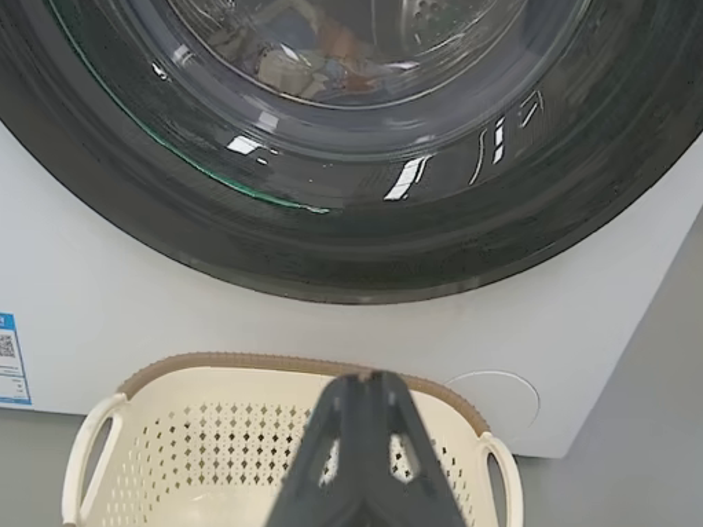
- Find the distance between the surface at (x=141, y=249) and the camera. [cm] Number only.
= 48.4
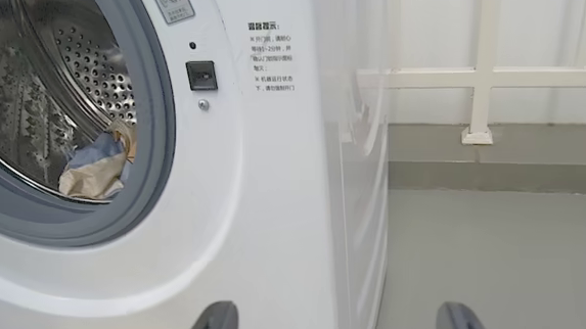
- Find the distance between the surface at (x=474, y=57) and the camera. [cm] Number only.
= 109.6
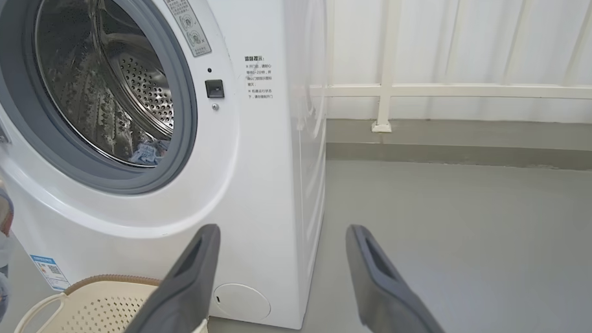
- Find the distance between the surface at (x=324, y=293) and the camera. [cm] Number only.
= 63.5
